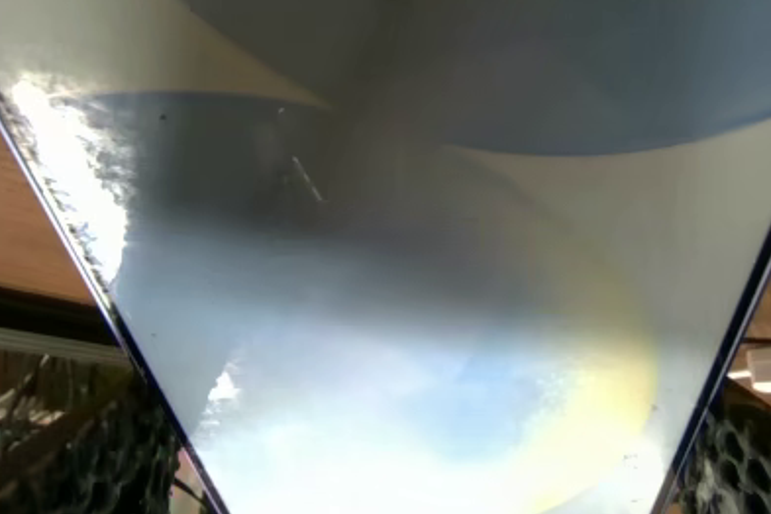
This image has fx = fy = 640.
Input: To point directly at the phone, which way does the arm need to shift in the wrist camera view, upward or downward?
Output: up
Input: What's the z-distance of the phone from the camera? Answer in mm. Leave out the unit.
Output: 58
